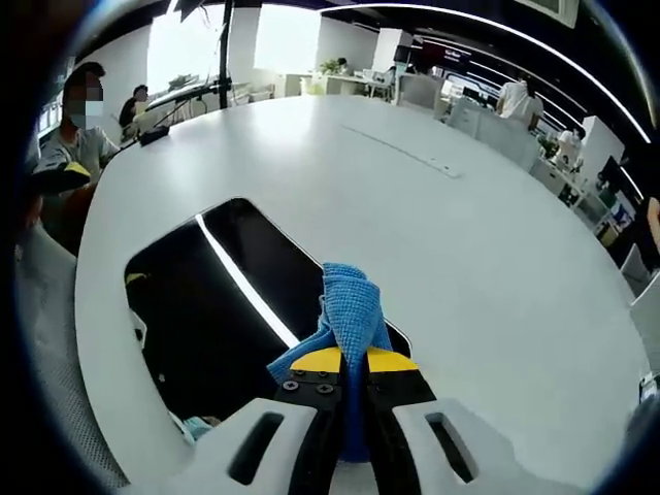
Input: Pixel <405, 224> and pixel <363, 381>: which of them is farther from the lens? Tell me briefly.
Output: Pixel <405, 224>, I'd say.
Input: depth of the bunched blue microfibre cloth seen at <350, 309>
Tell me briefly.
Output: Approximately 10.1 centimetres.
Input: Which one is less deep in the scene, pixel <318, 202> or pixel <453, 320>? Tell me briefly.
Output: That would be pixel <453, 320>.
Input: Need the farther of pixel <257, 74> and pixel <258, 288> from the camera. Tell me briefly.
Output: It's pixel <257, 74>.
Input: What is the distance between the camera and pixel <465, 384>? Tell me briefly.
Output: 11.6 centimetres, roughly.
